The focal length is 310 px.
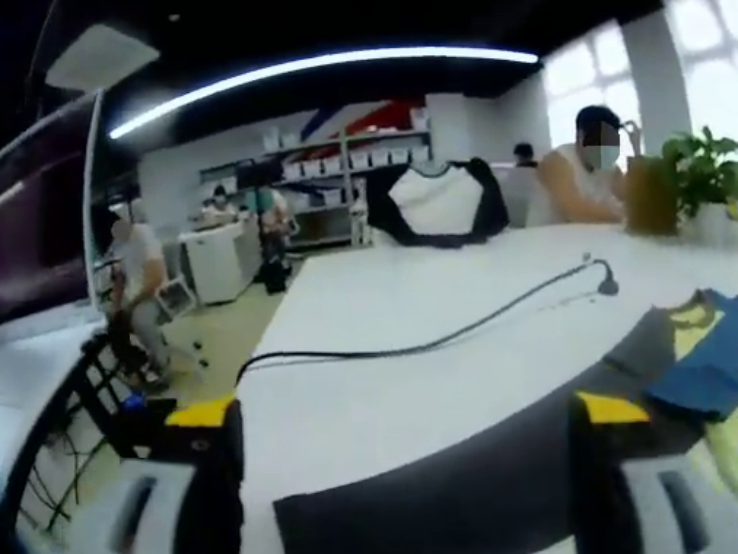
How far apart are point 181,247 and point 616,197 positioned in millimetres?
3524

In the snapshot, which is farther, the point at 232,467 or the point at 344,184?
the point at 344,184

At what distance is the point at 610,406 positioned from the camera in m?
0.076

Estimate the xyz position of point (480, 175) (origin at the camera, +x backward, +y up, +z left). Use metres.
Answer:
(-0.977, 0.358, -0.386)

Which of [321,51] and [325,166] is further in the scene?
[325,166]

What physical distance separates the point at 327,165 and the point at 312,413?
4931 millimetres

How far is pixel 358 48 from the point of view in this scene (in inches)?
111.69

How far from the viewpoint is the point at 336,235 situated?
497.9cm

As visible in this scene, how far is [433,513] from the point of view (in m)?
0.143

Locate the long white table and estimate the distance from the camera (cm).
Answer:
[414,315], 43.2 cm

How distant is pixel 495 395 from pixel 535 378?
4.8 centimetres

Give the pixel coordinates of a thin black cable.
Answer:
[428, 346]

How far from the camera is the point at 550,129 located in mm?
3329

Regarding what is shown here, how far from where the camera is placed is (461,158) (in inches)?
183.28

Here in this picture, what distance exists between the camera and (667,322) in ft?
0.787

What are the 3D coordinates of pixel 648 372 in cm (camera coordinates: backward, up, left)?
(-19.0, -9.8, -26.4)

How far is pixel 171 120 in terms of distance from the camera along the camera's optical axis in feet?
12.839

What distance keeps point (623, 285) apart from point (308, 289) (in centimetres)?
60.2

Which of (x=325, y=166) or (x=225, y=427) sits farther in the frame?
(x=325, y=166)
